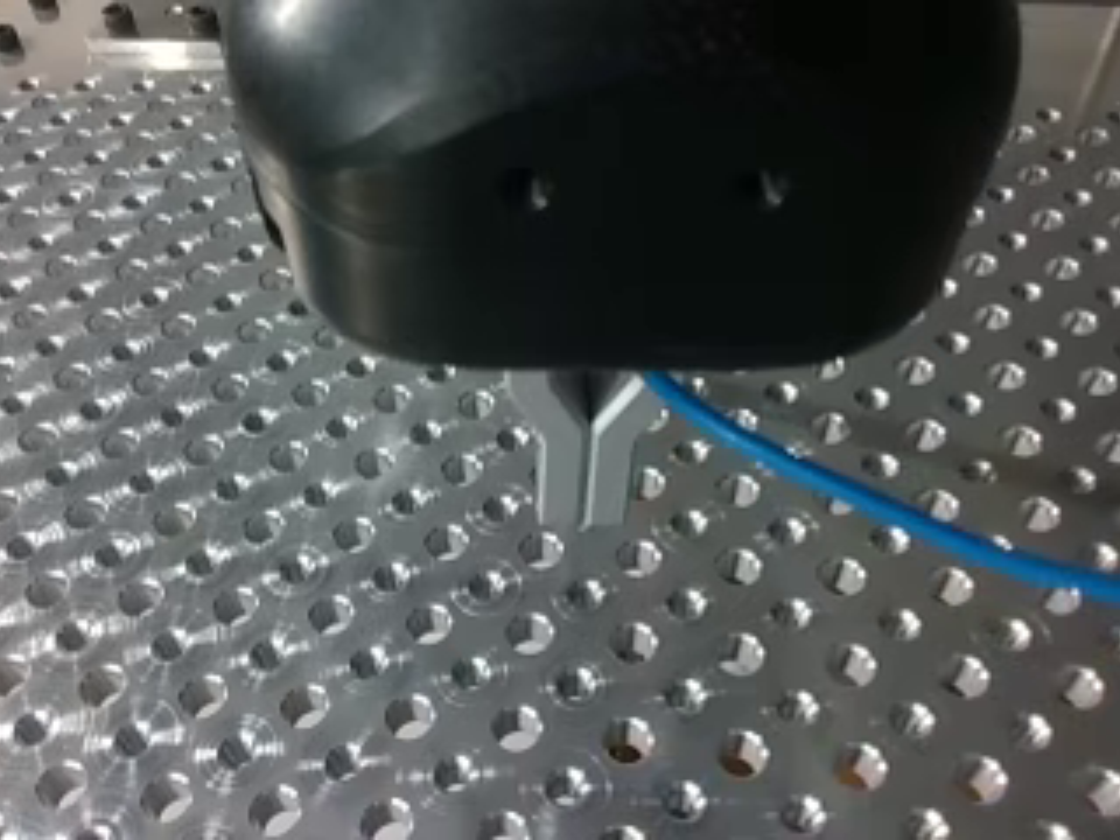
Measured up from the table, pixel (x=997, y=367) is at 0.0 in.
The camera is 7.2 in above the table.
